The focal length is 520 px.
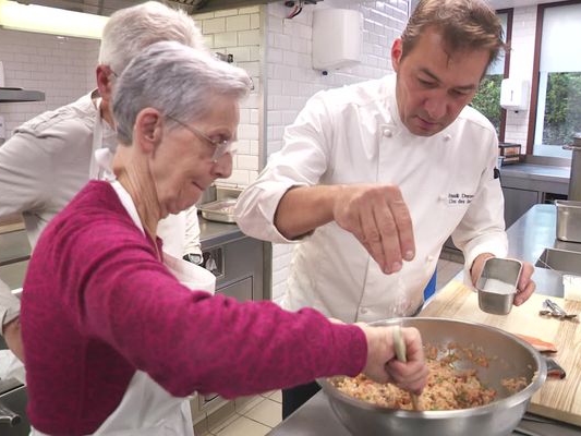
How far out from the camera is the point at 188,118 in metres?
0.91

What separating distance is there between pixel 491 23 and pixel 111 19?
1.08 metres

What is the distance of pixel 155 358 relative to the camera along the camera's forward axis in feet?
2.28

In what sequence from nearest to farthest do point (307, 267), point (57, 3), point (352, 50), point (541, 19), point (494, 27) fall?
point (494, 27)
point (307, 267)
point (57, 3)
point (352, 50)
point (541, 19)

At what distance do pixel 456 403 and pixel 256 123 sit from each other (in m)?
2.62

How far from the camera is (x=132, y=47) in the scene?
4.86 feet

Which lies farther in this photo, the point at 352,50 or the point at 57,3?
the point at 352,50

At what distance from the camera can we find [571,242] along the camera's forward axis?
302 centimetres

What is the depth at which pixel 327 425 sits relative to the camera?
3.77ft

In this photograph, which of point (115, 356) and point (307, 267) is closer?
point (115, 356)

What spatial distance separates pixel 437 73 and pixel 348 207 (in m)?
0.55

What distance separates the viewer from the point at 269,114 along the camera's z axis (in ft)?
11.6

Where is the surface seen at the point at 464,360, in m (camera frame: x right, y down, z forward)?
(0.45, 0.36, 1.36)

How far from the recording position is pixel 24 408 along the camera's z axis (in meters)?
2.12

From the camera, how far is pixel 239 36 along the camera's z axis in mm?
3466

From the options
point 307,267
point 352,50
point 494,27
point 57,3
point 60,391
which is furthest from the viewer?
point 352,50

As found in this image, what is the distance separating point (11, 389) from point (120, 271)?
5.67 ft

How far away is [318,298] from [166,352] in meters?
1.20

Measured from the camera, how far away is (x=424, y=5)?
1.47 m

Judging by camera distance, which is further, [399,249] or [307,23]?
[307,23]

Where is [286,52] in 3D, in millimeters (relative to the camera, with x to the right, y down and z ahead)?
(-30, -1119, 3553)

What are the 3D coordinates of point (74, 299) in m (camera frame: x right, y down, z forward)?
(-0.33, 0.12, 0.78)

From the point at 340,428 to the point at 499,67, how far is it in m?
6.84
